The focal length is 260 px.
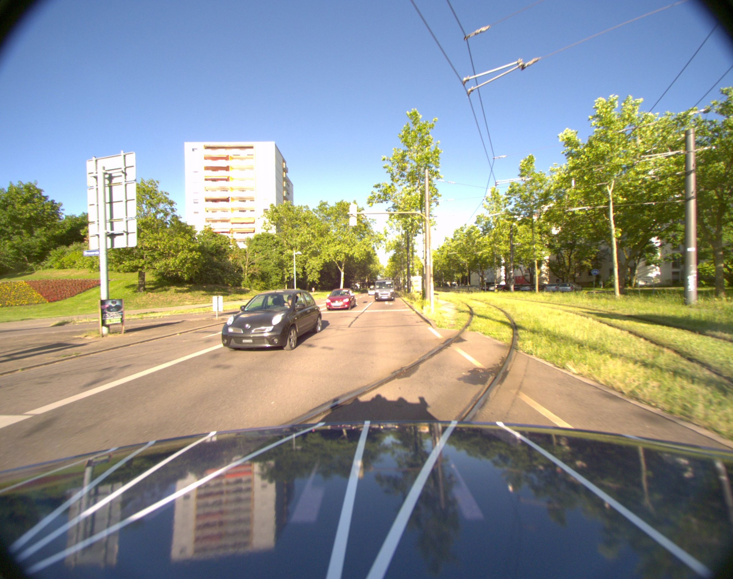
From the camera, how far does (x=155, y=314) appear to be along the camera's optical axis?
58.5ft

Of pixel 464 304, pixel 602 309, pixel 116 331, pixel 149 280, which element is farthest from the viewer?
pixel 149 280

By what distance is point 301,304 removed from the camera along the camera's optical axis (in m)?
7.72

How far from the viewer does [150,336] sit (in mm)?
9362

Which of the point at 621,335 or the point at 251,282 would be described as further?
the point at 251,282

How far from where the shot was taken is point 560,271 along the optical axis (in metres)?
56.5

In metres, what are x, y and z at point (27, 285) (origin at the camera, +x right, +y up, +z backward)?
(-33.14, 0.66, -25.06)

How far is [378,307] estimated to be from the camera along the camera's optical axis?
1800cm

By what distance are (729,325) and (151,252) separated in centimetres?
3483

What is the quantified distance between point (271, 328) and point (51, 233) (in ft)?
135

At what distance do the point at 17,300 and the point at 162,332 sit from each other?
24.1 meters

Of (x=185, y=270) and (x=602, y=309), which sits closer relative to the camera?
(x=602, y=309)

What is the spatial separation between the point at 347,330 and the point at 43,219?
4111cm

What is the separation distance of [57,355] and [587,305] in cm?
2089

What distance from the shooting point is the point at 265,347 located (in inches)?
231

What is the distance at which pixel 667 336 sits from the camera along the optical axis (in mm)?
6329

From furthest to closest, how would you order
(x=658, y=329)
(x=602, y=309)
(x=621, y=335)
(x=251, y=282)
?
(x=251, y=282), (x=602, y=309), (x=658, y=329), (x=621, y=335)

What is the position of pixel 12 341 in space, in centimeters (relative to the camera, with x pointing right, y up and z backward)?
(-1215, -170, -880)

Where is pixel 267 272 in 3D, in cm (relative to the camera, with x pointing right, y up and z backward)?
(-1692, 341, -4356)

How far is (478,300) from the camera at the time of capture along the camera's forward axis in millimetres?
18817

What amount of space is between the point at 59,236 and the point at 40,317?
65.2 ft

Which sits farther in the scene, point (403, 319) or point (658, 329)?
point (403, 319)

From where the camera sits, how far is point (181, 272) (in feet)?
91.2
